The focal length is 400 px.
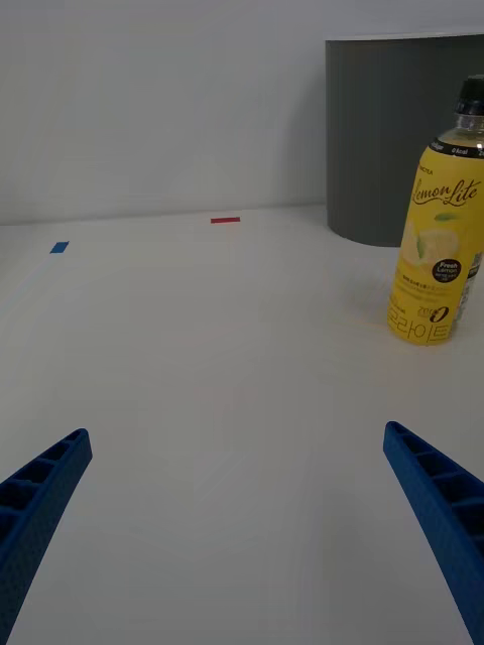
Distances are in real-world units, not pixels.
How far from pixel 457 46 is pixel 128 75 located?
403mm

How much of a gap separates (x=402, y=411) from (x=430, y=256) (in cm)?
12.4

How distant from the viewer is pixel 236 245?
1.812 ft

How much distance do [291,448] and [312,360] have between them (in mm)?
98

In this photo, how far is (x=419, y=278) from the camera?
327 millimetres

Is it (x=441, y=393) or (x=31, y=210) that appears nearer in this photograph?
(x=441, y=393)

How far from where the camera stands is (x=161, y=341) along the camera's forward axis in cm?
38.4

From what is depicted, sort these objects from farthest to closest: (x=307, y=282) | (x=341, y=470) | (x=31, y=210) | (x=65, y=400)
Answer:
(x=31, y=210), (x=307, y=282), (x=65, y=400), (x=341, y=470)

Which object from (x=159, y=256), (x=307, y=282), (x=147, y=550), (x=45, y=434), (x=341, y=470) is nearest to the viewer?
(x=147, y=550)

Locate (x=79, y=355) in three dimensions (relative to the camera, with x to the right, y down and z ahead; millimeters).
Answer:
(-152, 29, 373)

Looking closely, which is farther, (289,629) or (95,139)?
(95,139)

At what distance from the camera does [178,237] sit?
583mm

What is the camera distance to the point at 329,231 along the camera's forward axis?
1.883 ft

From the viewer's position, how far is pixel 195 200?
646mm

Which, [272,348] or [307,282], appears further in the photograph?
[307,282]

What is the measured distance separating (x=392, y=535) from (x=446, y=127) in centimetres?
40.9

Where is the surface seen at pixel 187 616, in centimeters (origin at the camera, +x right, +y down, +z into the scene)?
(-2.7, 14.5, 19.5)

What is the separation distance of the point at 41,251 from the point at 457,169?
0.53m

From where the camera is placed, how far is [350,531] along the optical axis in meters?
0.22

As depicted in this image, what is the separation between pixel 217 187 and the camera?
635 millimetres

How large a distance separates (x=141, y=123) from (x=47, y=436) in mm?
471

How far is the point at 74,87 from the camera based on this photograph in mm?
544

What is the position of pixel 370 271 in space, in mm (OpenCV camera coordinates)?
(157, -64, 477)
